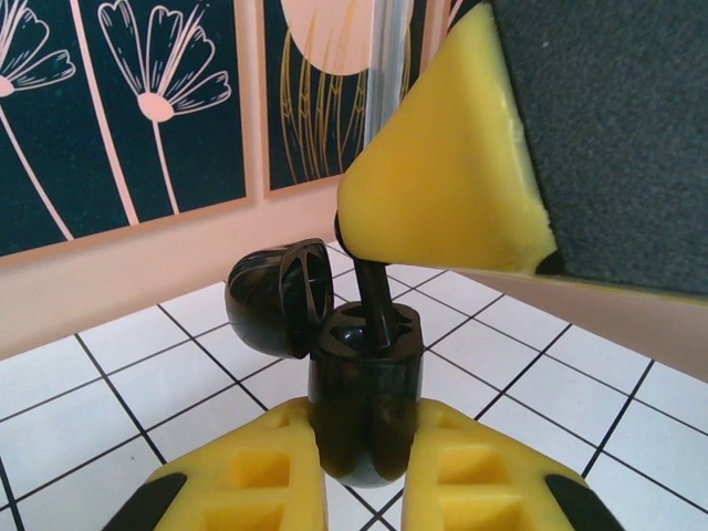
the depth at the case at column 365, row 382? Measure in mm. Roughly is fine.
About 78mm from the camera.
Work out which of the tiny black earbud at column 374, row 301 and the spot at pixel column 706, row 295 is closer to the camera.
I'd say the spot at pixel column 706, row 295.
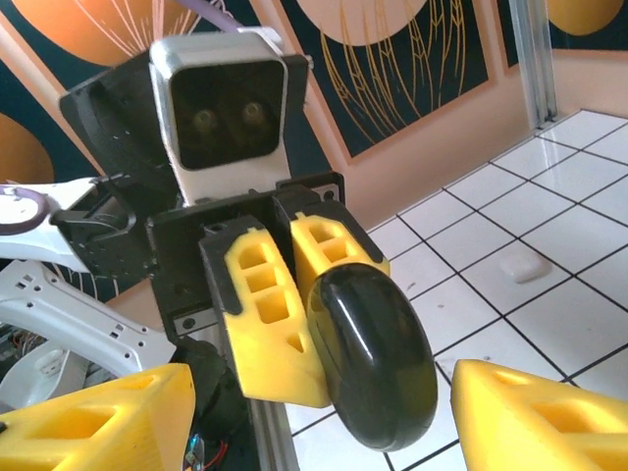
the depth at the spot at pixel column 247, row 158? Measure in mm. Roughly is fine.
About 155mm from the camera.
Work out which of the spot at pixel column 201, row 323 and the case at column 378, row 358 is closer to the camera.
I'd say the case at column 378, row 358.
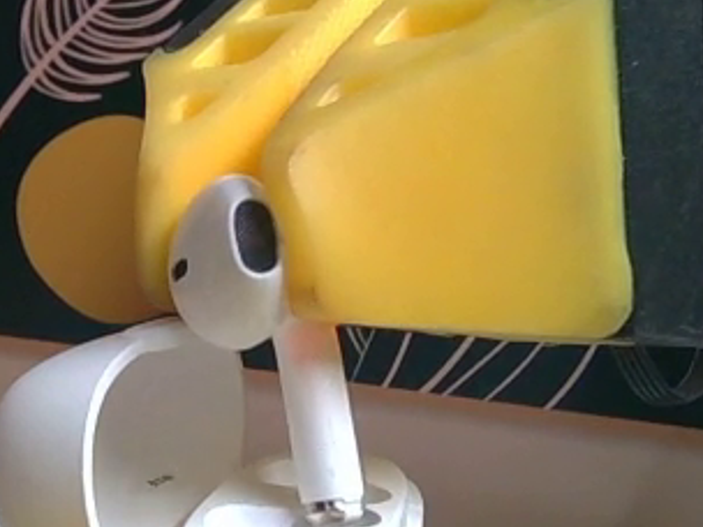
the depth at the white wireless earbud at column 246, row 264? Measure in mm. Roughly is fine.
About 76mm from the camera.
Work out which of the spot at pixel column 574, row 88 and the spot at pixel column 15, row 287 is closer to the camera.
I'd say the spot at pixel column 574, row 88.
